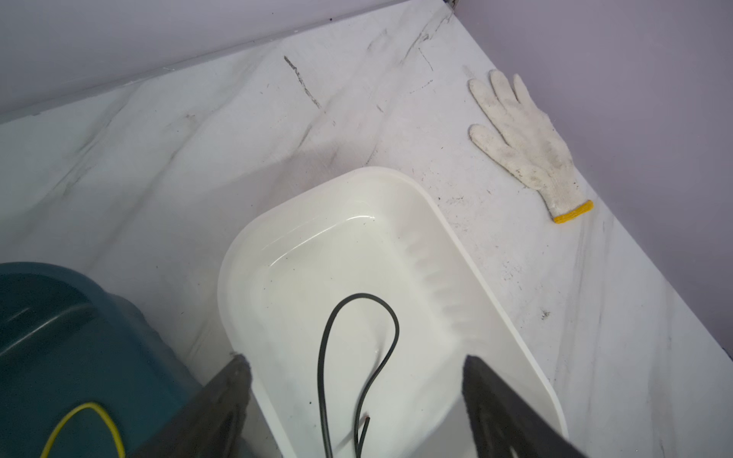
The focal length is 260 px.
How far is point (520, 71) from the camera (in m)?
0.420
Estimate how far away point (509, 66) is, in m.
0.429
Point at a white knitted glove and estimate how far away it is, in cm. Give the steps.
Location: (533, 153)
Edges: (474, 79), (574, 217)
Apparent size = √((574 − 474)² + (217 − 79)²) = 170 px
Real size ≈ 21.1 cm
Distance = focal length × real size / apparent size = 260 × 21.1 / 170 = 32.3 cm
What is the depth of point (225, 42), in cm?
28.7
